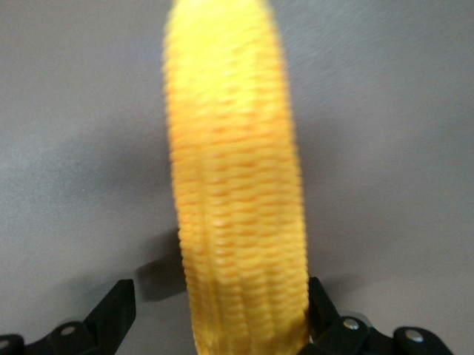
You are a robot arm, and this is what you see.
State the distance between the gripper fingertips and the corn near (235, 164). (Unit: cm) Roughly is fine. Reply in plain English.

Straight-line range from the fingertips to the corn near (235, 164): 9 centimeters.

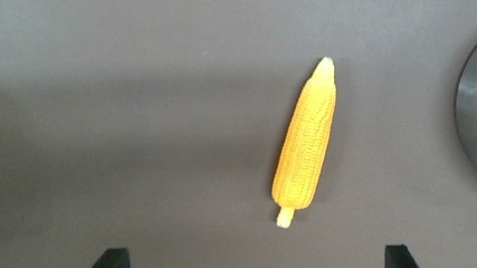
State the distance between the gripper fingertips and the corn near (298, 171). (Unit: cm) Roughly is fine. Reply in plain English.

Straight-line range from the fingertips to the corn near (298, 171): 34 centimeters.

